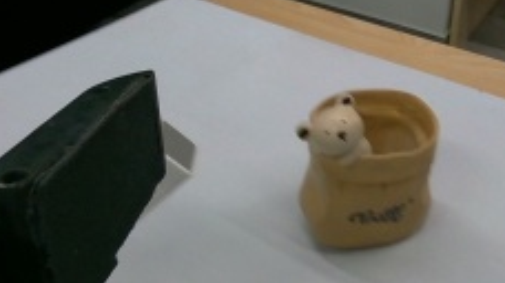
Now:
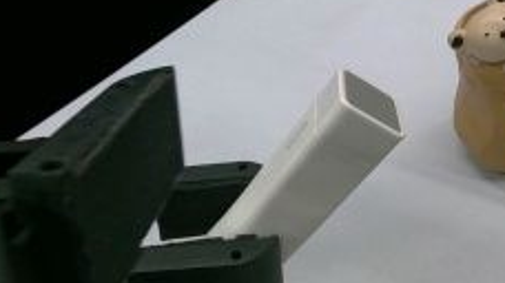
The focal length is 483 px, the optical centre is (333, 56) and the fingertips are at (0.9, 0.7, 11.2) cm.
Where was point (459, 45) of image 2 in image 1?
[305, 136]
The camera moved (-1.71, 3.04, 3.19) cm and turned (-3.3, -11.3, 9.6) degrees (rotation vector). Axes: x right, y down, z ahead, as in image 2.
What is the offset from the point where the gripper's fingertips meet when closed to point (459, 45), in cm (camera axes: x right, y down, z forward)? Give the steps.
Match in image 1: (305, 136)
Lens distortion: small
Corrected for the turn = (305, 136) rotated by (3.3, 11.3, -9.6) degrees = (412, 104)
Shift in y = 104 − 45 = 59 px
Pixels from centre = 104 − 56 = 48 px
Depth = (focal length × move down − pixels from centre × move ahead) / shift = (483 × 3.04 − 48 × 3.19) / 59 = (1468.32 − 153.12) / 59 = 1315.2 / 59 = 22.3 cm
Right of the camera = (x − centre x) × depth / focal length = (459 − 333) × 22.3 / 483 = 5.8 cm
Down from the camera = (y − centre y) × depth / focal length = (45 − 56) × 22.3 / 483 = -0.5 cm
From the fingertips = (right, down, depth) − fingertips = (5.8, -0.5, 22.3) − (0.9, 0.7, 11.2) = (4.9, -1.2, 11.1) cm
Between the fingers? no
